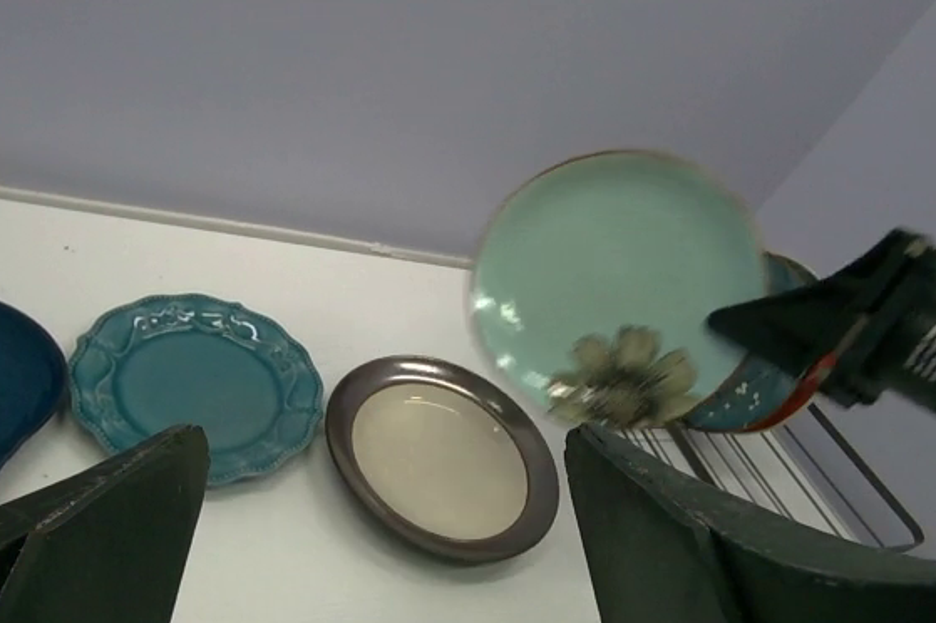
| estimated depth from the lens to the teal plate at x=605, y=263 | 46.6 centimeters. |
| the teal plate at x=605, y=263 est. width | 16.4 centimeters. |
